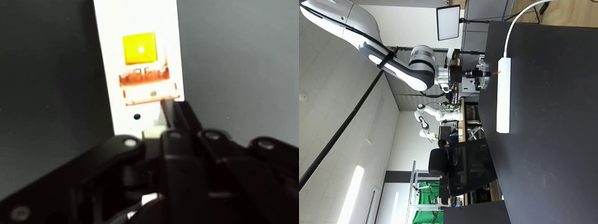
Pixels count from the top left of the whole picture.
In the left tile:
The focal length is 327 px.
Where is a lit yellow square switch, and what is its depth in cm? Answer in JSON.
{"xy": [140, 48], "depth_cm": 21.0}
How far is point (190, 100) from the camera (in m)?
0.254
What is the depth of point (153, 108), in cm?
22.6
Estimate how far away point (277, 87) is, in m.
0.255
